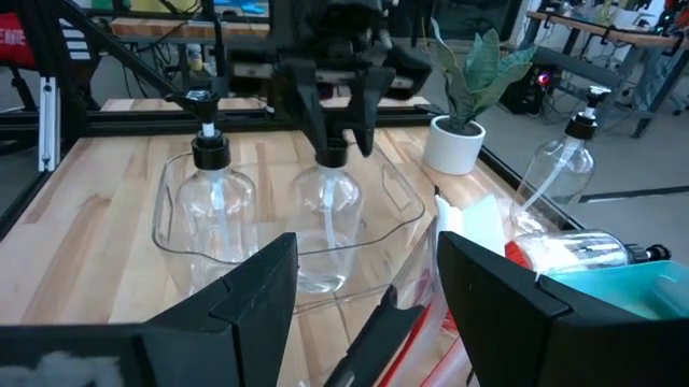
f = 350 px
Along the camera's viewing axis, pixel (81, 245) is 16 inches out.
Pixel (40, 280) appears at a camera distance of 14 inches.
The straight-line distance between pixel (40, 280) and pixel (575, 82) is 175 inches.
